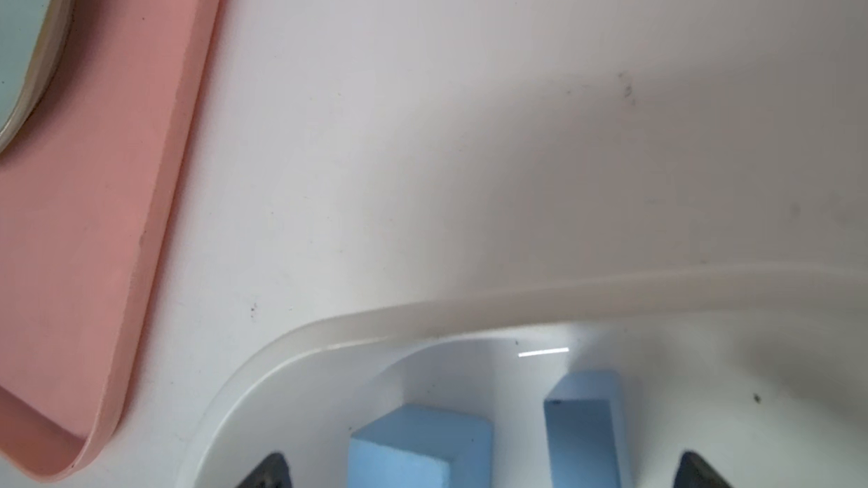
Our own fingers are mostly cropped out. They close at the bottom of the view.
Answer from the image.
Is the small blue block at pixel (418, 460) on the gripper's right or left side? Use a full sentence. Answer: From the hand's current position, the small blue block at pixel (418, 460) is to the left.
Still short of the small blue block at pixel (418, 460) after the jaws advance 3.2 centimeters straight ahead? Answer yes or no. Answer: No
